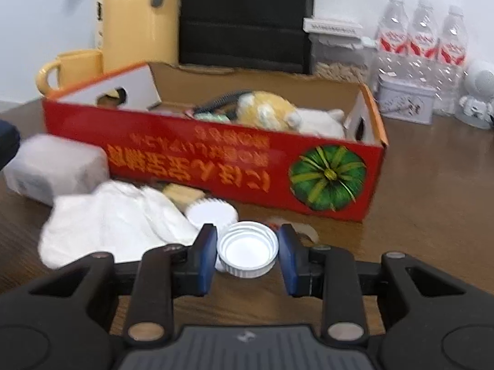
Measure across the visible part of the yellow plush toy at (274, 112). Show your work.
Real span ~ 6.1 cm
Opposite edges: (237, 105), (300, 117)
Apparent span = sqrt((300 - 237)**2 + (117 - 105)**2) = 64 px
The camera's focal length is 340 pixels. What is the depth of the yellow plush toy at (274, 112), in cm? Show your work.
Depth = focal length * real span / apparent span = 340 * 6.1 / 64 = 32.4 cm
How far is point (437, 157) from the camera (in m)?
0.407
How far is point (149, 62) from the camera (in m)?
0.501
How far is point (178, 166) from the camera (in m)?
0.289
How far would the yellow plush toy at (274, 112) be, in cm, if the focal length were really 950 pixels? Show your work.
Depth = focal length * real span / apparent span = 950 * 6.1 / 64 = 90.5 cm
